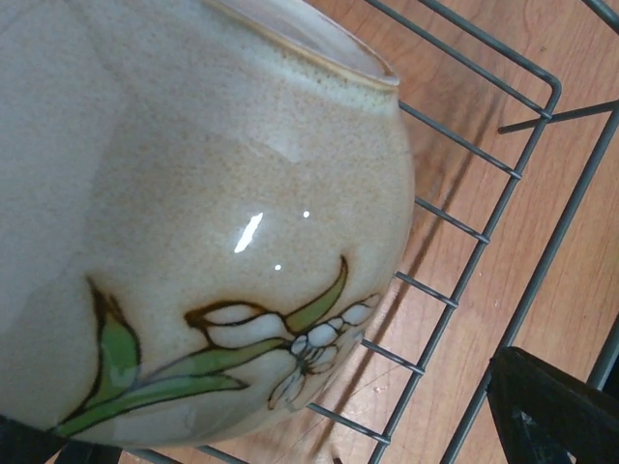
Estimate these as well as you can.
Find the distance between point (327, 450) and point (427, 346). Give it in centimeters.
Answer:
Approximately 6.5 centimetres.
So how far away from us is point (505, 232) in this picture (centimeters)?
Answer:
Approximately 18.3 centimetres.
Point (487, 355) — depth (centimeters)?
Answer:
Approximately 18.3 centimetres.
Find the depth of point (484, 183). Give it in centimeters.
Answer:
Approximately 17.9 centimetres.
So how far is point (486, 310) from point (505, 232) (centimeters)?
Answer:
Approximately 3.9 centimetres.
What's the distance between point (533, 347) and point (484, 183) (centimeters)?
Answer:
Approximately 8.7 centimetres.
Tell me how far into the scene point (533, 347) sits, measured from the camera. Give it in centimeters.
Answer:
Approximately 18.8 centimetres.
